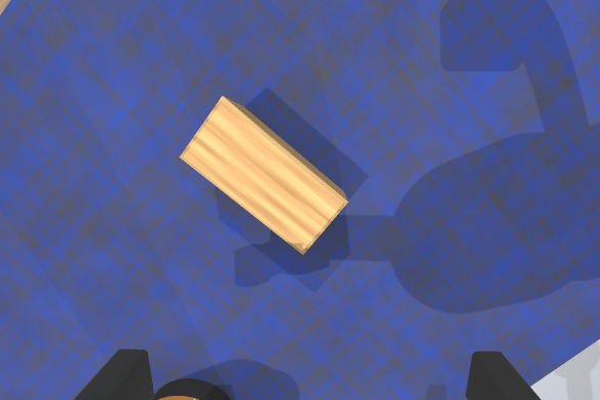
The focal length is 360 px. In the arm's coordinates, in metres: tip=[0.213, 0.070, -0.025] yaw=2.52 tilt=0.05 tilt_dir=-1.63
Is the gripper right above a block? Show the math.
Block: pixel (264, 175)
Spot straight below the gripper: (316, 291)
Error right in the image ~ -0.019 m
Error up in the image ~ 0.063 m
Image right, in the arm's axes = (cos(yaw), sin(yaw)) = (cos(2.52), sin(2.52)) = (-0.813, 0.582)
Image up, in the arm's axes = (-sin(yaw), cos(yaw)) = (-0.582, -0.813)
Move = error right * image right + error up * image up = -0.019 * (-0.813, 0.582) + 0.063 * (-0.582, -0.813) = (-0.021, -0.062) m
Goal = tip + move = (0.213, 0.070) + (-0.021, -0.062) = (0.192, 0.008) m
Length of the move = sqrt((-0.021)**2 + (-0.062)**2) = 0.065 m
Lined up (within 0.02 m)? 0.065 >= 0.02, so no
